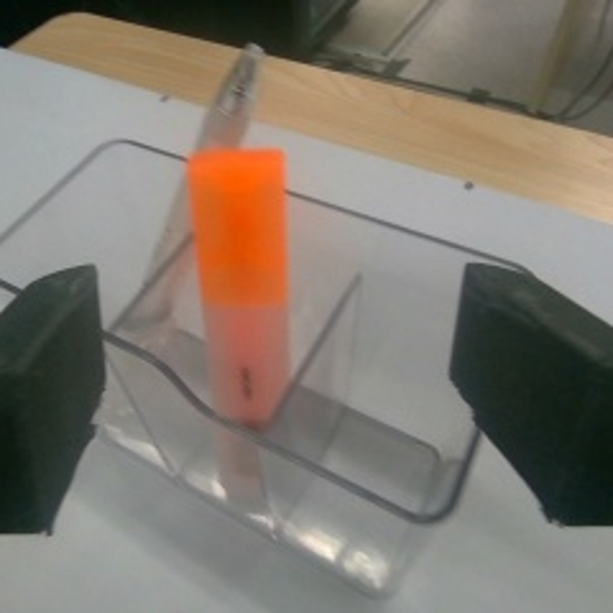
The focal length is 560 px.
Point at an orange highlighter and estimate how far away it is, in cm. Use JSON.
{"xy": [233, 174], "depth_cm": 13.5}
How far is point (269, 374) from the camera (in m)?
0.16
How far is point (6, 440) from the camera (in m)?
0.07
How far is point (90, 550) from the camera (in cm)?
19.6
